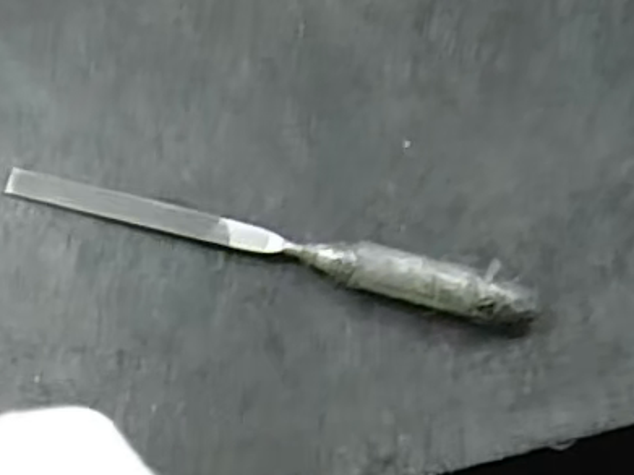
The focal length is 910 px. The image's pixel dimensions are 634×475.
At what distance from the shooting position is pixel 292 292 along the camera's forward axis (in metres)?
0.30

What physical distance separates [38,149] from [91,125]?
0.02 meters

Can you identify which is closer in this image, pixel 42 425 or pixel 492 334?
pixel 42 425

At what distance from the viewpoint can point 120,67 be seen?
31.5 centimetres

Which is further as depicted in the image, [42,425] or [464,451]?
[464,451]

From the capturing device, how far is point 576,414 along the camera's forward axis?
0.29 meters

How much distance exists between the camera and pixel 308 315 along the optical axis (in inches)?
11.78

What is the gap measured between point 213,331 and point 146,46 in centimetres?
10.3

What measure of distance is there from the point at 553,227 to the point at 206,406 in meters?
0.13

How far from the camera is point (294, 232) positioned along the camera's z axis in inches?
11.95

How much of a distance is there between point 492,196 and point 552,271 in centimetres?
3.2

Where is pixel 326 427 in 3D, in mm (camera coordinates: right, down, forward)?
(3, 61, 293)

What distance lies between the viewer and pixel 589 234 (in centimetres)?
30.7

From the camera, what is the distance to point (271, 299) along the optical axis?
0.984 ft

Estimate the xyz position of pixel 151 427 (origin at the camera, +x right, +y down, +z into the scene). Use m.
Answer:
(-0.053, 0.061, 0.291)

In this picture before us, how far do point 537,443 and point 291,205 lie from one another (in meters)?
0.11

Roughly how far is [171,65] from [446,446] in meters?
0.16

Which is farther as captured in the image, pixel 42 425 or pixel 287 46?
pixel 287 46

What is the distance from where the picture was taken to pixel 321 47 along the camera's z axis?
0.32 meters

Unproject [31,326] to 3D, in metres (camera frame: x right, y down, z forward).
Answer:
(-0.094, 0.029, 0.297)

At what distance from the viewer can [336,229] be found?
30.5 centimetres
